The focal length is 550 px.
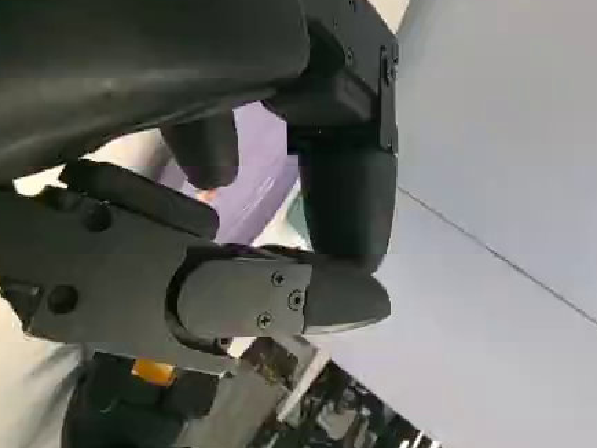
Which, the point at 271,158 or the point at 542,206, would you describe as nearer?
the point at 271,158

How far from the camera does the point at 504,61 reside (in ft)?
1.937

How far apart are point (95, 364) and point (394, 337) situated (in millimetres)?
568

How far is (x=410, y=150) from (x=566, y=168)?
19.1 centimetres

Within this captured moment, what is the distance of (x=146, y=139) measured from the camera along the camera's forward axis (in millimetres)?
314

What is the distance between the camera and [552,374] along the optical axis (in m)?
0.752

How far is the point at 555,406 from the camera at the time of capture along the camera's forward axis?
77.4 cm

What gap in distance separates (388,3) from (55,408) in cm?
47.5

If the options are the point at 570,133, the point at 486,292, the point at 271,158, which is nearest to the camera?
the point at 271,158

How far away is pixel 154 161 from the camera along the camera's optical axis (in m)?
0.336

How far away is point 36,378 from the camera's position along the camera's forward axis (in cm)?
37.6

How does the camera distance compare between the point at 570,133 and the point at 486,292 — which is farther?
the point at 486,292

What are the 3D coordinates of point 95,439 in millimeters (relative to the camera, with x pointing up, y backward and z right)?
(-161, -410, -151)

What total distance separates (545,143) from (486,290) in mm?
233

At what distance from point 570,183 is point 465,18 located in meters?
0.226

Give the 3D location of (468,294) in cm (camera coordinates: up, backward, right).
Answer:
(-10.1, -76.8, 24.2)

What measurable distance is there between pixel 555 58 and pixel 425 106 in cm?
15.9

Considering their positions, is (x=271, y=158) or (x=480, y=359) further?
(x=480, y=359)

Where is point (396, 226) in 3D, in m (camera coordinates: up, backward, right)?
(-0.003, -0.780, 0.142)

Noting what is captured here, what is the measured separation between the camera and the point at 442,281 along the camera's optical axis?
78.1 centimetres

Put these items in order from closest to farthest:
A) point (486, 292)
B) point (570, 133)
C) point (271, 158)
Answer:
point (271, 158), point (570, 133), point (486, 292)

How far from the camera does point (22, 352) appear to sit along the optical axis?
33.7 cm

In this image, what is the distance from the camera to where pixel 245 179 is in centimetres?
45.5
